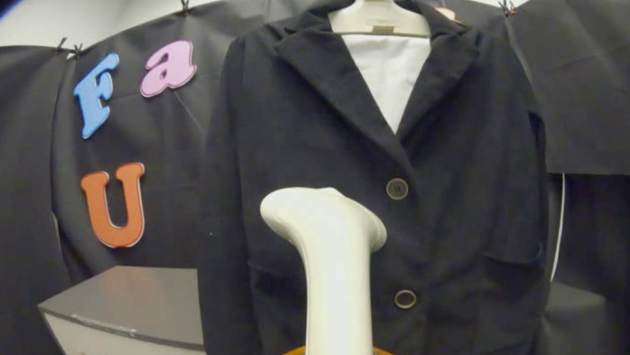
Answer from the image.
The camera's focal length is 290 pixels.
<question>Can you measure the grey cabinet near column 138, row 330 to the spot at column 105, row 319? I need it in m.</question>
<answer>roughly 0.088 m</answer>
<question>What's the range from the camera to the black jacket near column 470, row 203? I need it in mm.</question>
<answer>roughly 283 mm</answer>
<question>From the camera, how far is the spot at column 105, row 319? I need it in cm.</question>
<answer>roughly 32.4 cm</answer>
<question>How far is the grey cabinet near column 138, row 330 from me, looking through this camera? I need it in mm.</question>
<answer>roughly 310 mm</answer>
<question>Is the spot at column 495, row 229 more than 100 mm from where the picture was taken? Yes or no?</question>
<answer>yes</answer>
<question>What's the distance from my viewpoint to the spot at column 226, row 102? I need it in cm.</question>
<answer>roughly 34.4 cm</answer>
